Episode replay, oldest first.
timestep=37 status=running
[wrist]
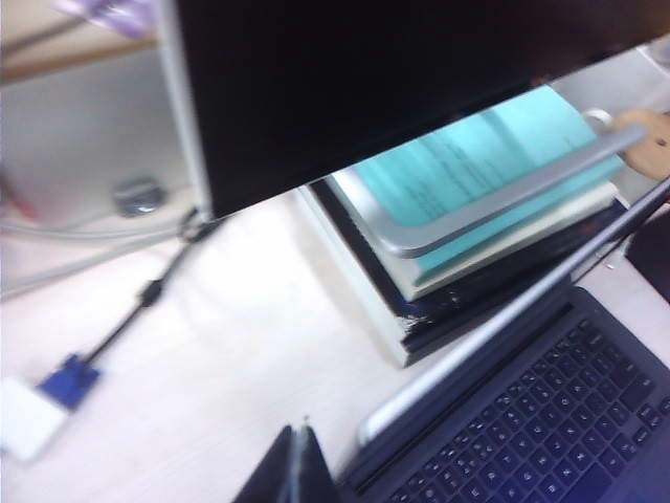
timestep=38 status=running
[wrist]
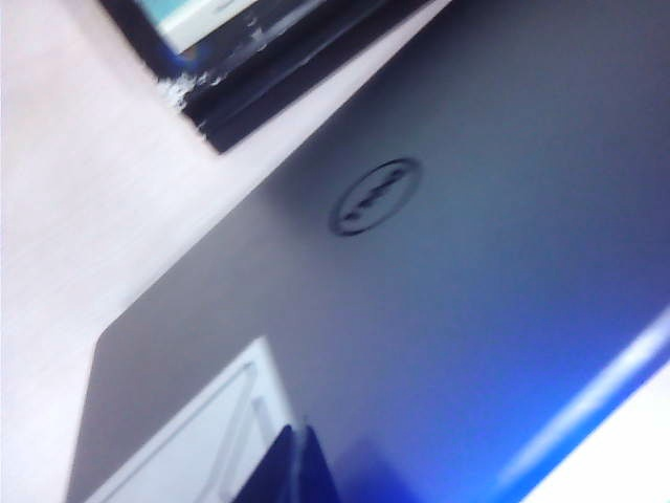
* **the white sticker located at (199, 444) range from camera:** 0.15 m
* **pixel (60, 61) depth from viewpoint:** 0.29 m
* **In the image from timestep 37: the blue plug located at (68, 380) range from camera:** 0.36 m
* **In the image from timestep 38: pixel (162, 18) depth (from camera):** 0.22 m
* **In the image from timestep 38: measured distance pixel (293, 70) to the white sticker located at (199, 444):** 0.20 m
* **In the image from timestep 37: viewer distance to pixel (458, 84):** 0.29 m
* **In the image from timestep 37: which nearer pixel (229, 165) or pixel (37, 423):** pixel (229, 165)
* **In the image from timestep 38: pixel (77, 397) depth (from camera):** 0.28 m
